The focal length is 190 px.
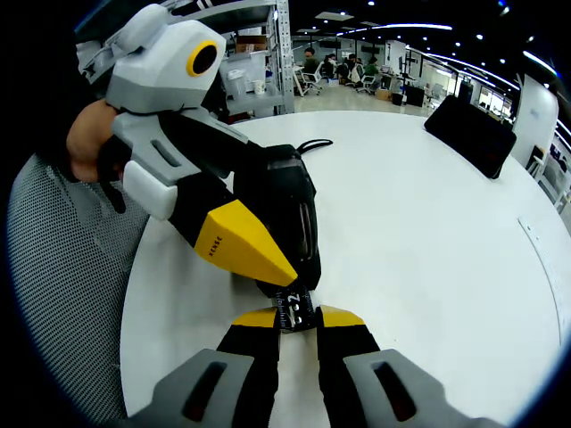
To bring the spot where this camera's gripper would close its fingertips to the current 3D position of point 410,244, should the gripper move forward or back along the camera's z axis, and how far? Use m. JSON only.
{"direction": "forward", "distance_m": 0.027}

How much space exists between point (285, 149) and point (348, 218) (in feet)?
0.33

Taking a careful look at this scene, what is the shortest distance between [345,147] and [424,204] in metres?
0.15

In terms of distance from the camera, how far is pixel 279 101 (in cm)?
79.7

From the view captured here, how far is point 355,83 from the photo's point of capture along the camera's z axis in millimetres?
3977

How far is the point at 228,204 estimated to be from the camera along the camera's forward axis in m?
0.08

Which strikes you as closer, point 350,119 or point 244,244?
point 244,244

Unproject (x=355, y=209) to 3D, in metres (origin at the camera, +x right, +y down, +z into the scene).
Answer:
(0.064, -0.009, 0.187)

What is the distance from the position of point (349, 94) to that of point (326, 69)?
4.016 feet

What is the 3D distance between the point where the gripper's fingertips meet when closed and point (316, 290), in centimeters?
1.8

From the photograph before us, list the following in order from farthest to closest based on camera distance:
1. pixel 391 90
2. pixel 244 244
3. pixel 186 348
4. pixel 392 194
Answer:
pixel 391 90, pixel 392 194, pixel 186 348, pixel 244 244

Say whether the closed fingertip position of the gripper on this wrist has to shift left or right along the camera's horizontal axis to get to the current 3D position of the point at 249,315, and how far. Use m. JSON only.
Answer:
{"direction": "left", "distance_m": 0.027}

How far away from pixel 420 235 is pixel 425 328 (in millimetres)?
92

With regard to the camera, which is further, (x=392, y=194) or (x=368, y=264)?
(x=392, y=194)

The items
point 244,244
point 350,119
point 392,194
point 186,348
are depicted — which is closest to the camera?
point 244,244

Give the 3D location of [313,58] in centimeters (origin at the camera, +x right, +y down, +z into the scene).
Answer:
(56.6, -438.4, 376.7)

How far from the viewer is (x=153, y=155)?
0.07 meters

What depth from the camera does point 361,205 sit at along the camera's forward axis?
191 millimetres

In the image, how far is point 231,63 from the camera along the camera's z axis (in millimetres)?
767

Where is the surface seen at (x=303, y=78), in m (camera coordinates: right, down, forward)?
(0.264, -3.385, 3.665)

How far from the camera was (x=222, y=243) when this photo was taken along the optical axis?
75 mm

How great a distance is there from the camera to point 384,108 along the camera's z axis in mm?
3017

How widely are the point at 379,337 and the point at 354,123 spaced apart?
0.39m

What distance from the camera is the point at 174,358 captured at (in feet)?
0.31

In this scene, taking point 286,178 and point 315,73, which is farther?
point 315,73

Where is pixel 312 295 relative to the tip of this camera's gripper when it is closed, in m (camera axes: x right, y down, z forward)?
(0.011, -0.005, 0.006)

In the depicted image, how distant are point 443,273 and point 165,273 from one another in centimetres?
26.3
